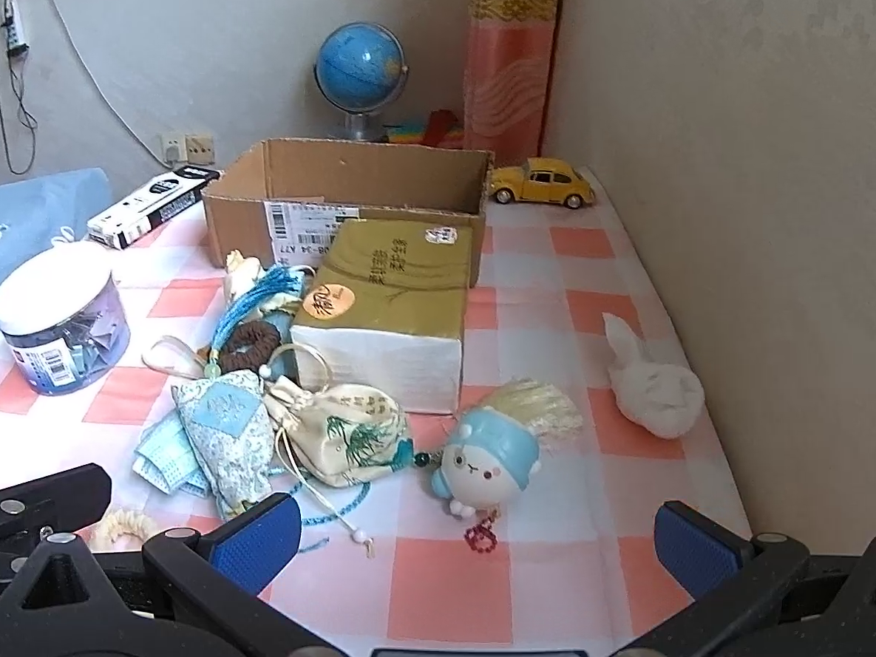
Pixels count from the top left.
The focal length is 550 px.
If this image were projected onto a see-through screen, is the cardboard box seen at (278, 206) on the right or left for viewers on the projector's side?

left

If the wrist camera were aimed at the yellow toy car, which way should it pan to aim at the globe, right or left?

left

If I want to set a napkin beside the yellow toy car on the side away from the globe, which side of the yellow toy car is that in the image, left or right?

right

If you rescaled a life-size picture of the globe to the real size of the blue-and-white plush toy, would it get bigger?

no

In a nearest-first ordering of the blue-and-white plush toy and the globe by distance from the camera, would placing the globe second be correct or wrong?

correct

If someone assumed the blue-and-white plush toy was exactly as large as the globe, would they underestimate or overestimate the size of the blue-and-white plush toy?

overestimate

